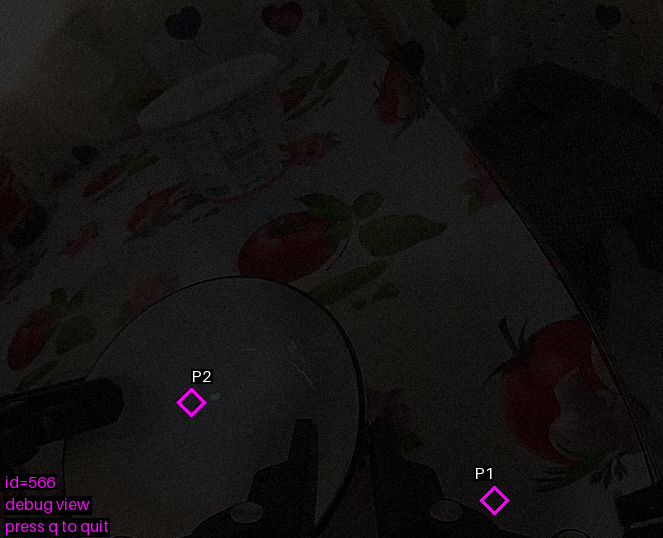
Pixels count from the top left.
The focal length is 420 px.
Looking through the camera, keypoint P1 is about 132 mm away.
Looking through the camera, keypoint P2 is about 162 mm away.
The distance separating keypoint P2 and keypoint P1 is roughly 130 mm.
